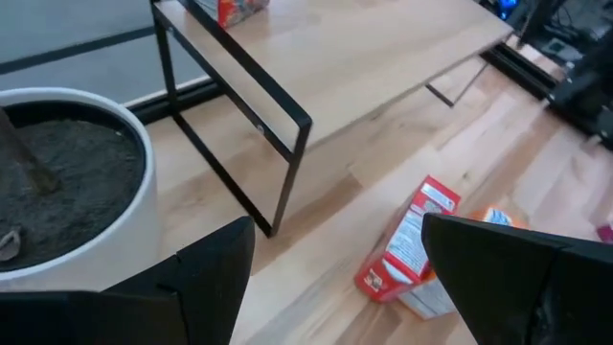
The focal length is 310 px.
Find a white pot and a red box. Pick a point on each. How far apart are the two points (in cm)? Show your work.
White pot: at (120, 253), depth ≈ 19.5 cm
Red box: at (395, 268), depth ≈ 26.7 cm
Gap in the image plane ≈ 19.6 cm
Depth gap = 26.7 - 19.5 = 7.2 cm
Distance = √(gap in the image plane² + depth gap²) = √(19.6² + 7.2²) = 20.9 cm
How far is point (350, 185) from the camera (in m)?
0.396
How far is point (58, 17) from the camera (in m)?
1.588
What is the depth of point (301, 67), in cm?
26.9
